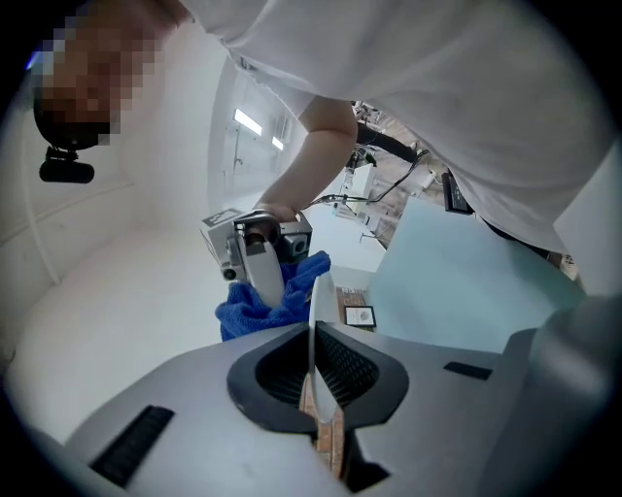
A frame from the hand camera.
1. Out of the cloth seen at (260, 308) and pixel (340, 332), which one is the farther away?
The cloth seen at (260, 308)
2. Out of pixel (203, 136) and pixel (215, 182), which one is the farther away?
Pixel (215, 182)
3. Out of pixel (290, 290) and pixel (349, 285), which one is the farther away?
Pixel (349, 285)
